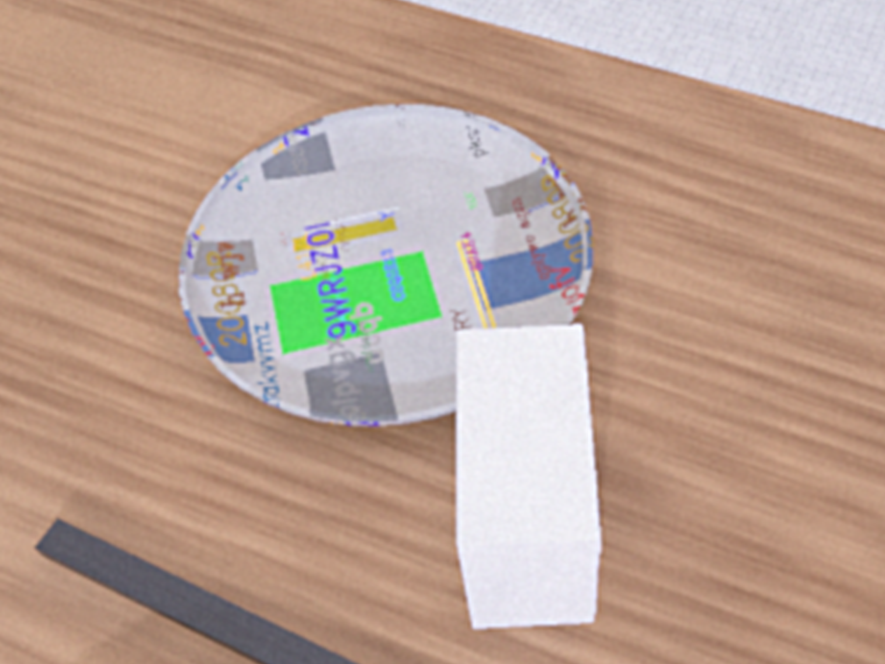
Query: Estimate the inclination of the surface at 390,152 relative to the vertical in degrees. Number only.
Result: 82
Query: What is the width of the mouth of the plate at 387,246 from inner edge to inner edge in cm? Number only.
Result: 16.6
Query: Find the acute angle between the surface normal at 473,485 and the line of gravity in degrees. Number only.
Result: 0
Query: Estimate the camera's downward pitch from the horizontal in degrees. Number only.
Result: 53
